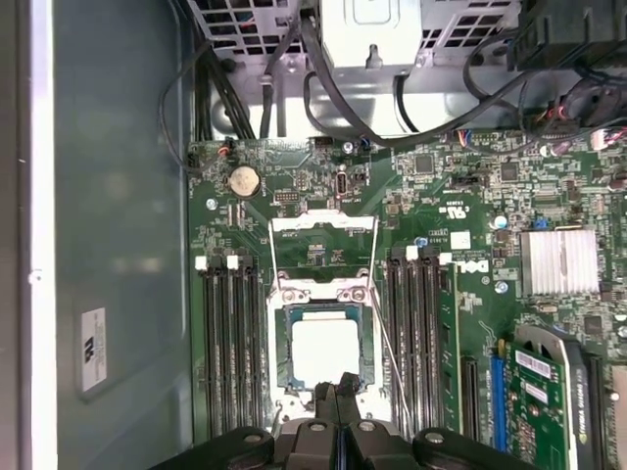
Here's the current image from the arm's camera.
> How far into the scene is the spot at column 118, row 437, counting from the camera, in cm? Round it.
17 cm
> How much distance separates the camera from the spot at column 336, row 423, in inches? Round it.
5 in
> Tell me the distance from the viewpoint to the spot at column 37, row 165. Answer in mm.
119 mm
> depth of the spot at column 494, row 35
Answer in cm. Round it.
26 cm
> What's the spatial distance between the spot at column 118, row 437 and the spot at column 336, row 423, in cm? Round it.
11 cm
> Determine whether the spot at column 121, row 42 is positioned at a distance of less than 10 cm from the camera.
no
